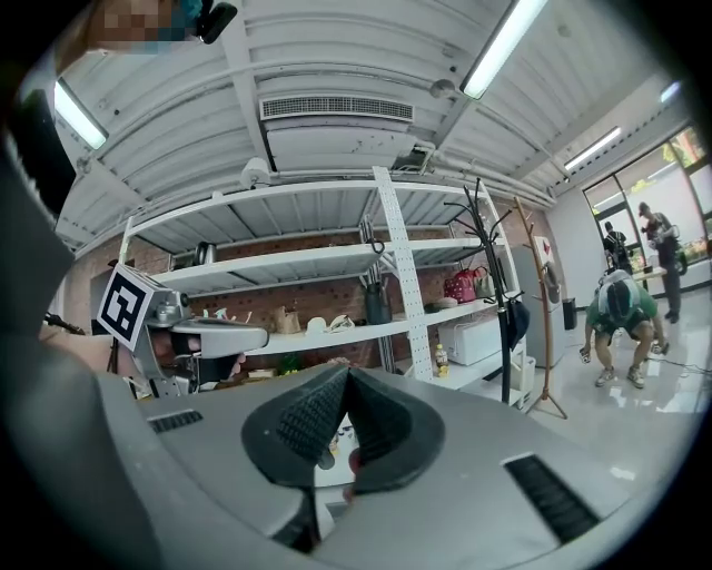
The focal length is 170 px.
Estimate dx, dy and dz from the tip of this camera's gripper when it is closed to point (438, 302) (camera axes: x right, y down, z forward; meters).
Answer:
(0.554, 0.061, 0.895)

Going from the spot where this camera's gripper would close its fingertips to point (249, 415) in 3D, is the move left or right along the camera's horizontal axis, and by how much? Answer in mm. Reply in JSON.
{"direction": "left", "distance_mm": 29}

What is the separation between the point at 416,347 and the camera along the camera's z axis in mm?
806

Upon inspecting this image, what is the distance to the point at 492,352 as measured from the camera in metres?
0.965

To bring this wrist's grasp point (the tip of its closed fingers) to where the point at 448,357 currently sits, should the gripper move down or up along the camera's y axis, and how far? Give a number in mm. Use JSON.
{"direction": "down", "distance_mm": 498}

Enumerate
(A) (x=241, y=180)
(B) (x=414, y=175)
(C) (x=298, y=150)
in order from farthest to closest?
(B) (x=414, y=175)
(C) (x=298, y=150)
(A) (x=241, y=180)

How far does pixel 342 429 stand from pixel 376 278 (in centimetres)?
113.7

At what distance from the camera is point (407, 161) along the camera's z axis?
172.4 cm

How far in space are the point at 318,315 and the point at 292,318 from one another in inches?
16.06

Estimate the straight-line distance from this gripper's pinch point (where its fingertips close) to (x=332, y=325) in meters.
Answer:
0.815

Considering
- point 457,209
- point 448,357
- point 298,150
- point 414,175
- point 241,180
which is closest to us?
point 241,180

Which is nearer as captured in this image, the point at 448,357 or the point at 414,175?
the point at 448,357

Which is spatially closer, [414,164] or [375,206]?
[375,206]

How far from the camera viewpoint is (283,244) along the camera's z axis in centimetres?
142.8

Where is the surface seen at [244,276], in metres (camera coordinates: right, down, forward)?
(-0.730, -0.052, 1.013)

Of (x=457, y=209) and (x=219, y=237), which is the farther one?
(x=457, y=209)

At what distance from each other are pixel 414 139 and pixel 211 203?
1734 mm

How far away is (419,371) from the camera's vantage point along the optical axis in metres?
0.787

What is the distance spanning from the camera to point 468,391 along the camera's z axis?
1207 mm

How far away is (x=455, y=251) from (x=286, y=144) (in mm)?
1702

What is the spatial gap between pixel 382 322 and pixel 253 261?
2.330ft

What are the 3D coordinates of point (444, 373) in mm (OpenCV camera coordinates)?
(567, 554, 899)

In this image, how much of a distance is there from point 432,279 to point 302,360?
143.1cm

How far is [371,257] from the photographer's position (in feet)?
3.169

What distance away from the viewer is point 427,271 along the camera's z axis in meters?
1.602

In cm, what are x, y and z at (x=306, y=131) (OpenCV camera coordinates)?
(-37.9, -124.0, 106.3)

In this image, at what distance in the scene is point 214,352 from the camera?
14.1cm
